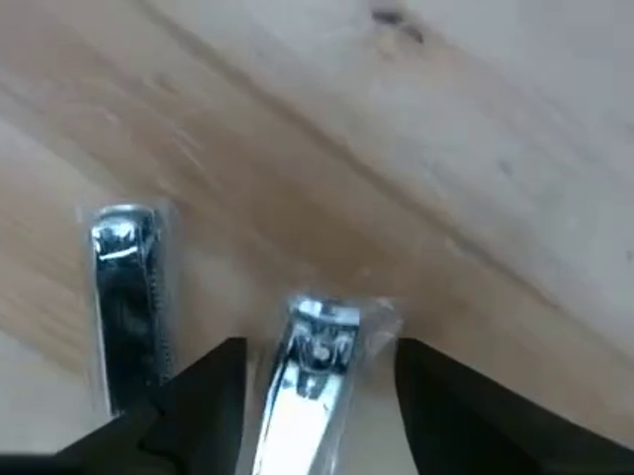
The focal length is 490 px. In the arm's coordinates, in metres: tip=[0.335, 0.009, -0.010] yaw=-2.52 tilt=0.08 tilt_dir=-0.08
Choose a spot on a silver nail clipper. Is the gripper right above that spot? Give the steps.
Silver nail clipper: pixel (305, 394)
Where the gripper would land: (324, 357)
Gap right in the picture ~ -0.004 m
Gap up in the picture ~ -0.007 m
Picture right, in the arm's axes = (cos(yaw), sin(yaw)) = (cos(-2.52), sin(-2.52)) = (-0.813, -0.582)
Picture up, in the arm's axes = (-sin(yaw), cos(yaw)) = (0.582, -0.813)
Move = gap right * picture right + gap up * picture up = -0.004 * (-0.813, -0.582) + (-0.007) * (0.582, -0.813) = (-0.001, 0.008) m
New position = tip + move = (0.335, 0.009) + (-0.001, 0.008) = (0.334, 0.017) m
Length of the move = sqrt((-0.001)**2 + 0.008**2) = 0.008 m
Lined up (within 0.02 m)? 0.008 < 0.02, so yes
